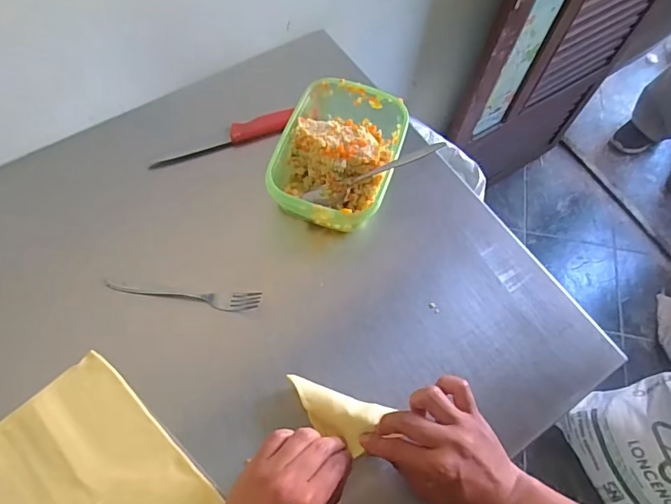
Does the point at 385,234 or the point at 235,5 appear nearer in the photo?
the point at 385,234

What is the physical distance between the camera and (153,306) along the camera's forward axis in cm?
52.6

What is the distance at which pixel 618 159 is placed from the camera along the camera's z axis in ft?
5.851

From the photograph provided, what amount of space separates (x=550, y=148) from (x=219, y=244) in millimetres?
1541

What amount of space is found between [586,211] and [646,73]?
785mm

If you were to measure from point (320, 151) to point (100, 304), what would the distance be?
11.54 inches

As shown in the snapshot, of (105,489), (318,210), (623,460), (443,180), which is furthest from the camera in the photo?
(623,460)

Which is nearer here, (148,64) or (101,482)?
(101,482)

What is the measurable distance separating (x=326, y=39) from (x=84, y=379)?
21.61 inches

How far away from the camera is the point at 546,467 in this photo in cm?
134.0

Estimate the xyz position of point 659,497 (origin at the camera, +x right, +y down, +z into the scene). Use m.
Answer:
(0.728, 0.552, 1.097)

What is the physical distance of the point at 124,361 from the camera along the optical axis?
0.495 meters

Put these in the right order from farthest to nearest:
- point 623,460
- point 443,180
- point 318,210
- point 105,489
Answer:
point 623,460 > point 443,180 > point 318,210 > point 105,489

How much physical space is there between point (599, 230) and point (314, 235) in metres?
1.447

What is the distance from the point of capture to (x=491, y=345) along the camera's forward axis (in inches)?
21.02

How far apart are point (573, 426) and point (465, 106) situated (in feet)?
2.872

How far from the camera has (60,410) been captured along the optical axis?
46.5 centimetres

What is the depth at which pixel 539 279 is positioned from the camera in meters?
0.572

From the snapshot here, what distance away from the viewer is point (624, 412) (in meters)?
1.205

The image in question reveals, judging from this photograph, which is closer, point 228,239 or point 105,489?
point 105,489

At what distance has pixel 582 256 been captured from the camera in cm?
162.2

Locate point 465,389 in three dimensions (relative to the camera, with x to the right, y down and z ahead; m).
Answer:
(0.118, 0.125, 0.444)

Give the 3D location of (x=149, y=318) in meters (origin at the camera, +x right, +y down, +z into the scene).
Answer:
(-0.198, 0.071, 0.520)
